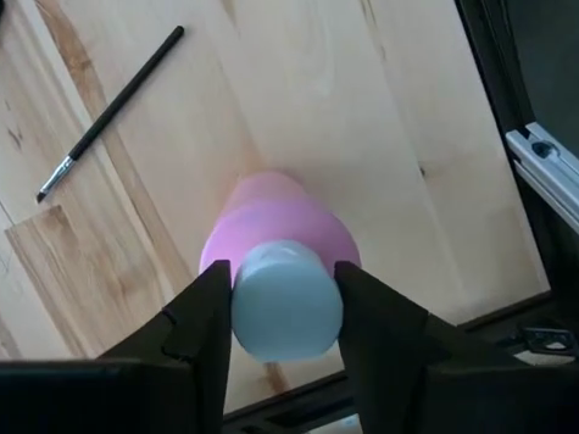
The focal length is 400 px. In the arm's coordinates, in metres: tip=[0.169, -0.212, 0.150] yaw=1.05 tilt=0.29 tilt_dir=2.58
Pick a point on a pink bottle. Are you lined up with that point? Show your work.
Pink bottle: pixel (278, 245)
Spot straight below the gripper: (281, 287)
Gap right in the picture ≈ -0.001 m
Gap up in the picture ≈ 0.012 m
Picture right, in the arm's axes = (cos(yaw), sin(yaw)) = (cos(1.05), sin(1.05)) = (0.498, 0.867)
Picture up, in the arm's axes = (-sin(yaw), cos(yaw)) = (-0.867, 0.498)
Move = gap right × picture right + gap up × picture up = -0.001 × (0.498, 0.867) + 0.012 × (-0.867, 0.498) = (-0.011, 0.005) m
New position = tip + move = (0.169, -0.212) + (-0.011, 0.005) = (0.158, -0.207) m
Length of the move = √((-0.011)² + 0.005²) = 0.012 m
Lined up (within 0.02 m)? 0.012 < 0.02, so yes
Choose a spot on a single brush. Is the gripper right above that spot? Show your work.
Single brush: pixel (109, 113)
Spot straight below the gripper: (281, 287)
Gap right in the picture ≈ -0.094 m
Gap up in the picture ≈ 0.077 m
Picture right, in the arm's axes = (cos(yaw), sin(yaw)) = (cos(1.05), sin(1.05)) = (0.498, 0.867)
Picture up, in the arm's axes = (-sin(yaw), cos(yaw)) = (-0.867, 0.498)
Move = gap right × picture right + gap up × picture up = -0.094 × (0.498, 0.867) + 0.077 × (-0.867, 0.498) = (-0.114, -0.043) m
New position = tip + move = (0.169, -0.212) + (-0.114, -0.043) = (0.055, -0.255) m
Length of the move = √((-0.114)² + (-0.043)²) = 0.122 m
Lined up (within 0.02 m)? 0.122 ≥ 0.02, so no
